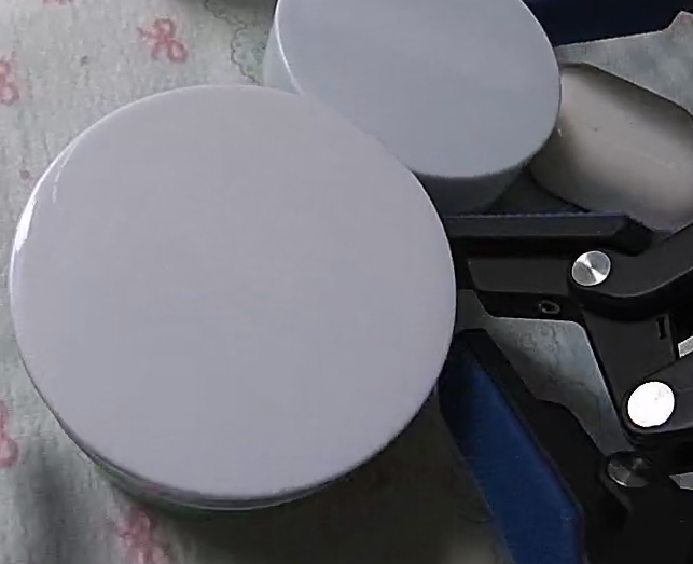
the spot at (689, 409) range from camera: 8.6 cm
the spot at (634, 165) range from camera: 16.6 cm
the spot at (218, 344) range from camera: 9.1 cm
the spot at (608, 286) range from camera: 10.3 cm
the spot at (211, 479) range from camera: 8.4 cm
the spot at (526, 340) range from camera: 15.4 cm
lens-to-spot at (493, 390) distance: 10.2 cm
